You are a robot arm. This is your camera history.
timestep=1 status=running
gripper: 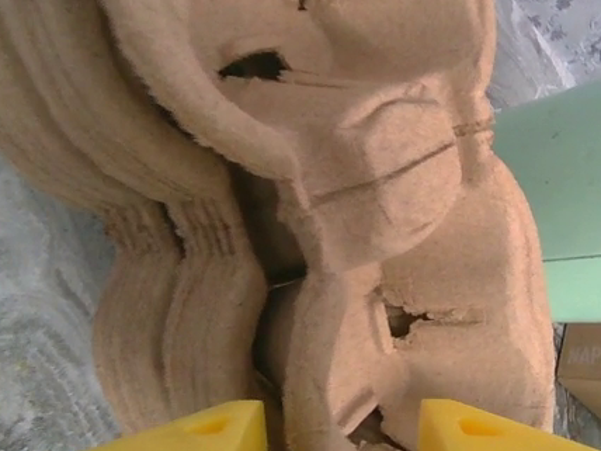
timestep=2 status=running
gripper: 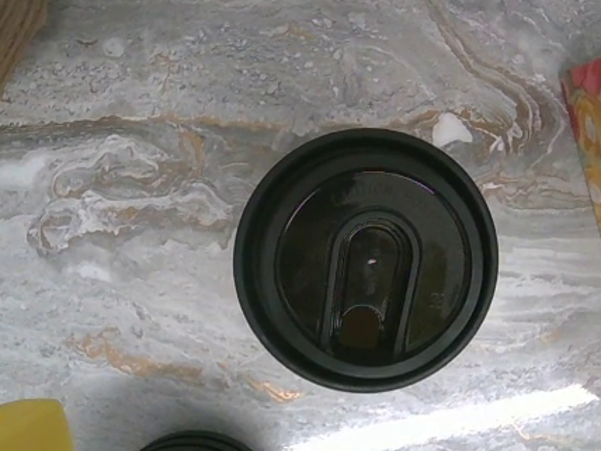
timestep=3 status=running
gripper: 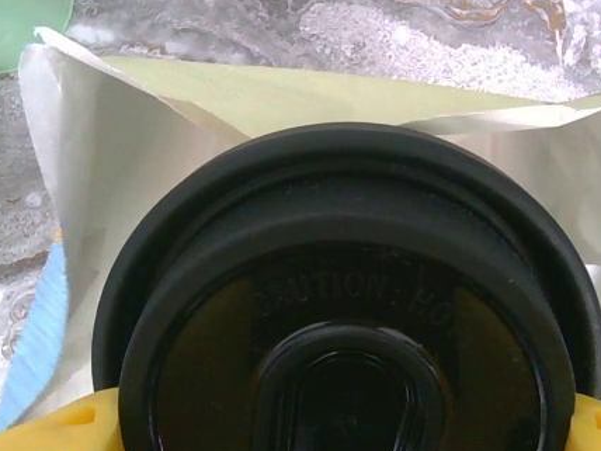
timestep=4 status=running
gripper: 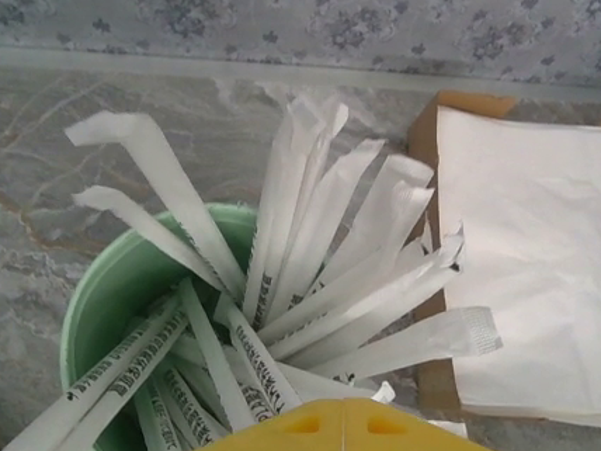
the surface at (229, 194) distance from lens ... 38.0 centimeters
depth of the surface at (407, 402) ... 35.9 centimeters
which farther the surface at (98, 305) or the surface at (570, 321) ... the surface at (570, 321)
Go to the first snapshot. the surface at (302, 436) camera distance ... 8.9 centimeters
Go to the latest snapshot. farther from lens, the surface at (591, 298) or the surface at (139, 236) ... the surface at (591, 298)
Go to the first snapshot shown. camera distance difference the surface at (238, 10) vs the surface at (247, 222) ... 3.1 centimeters
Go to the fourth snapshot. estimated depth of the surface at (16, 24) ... 37.8 centimeters
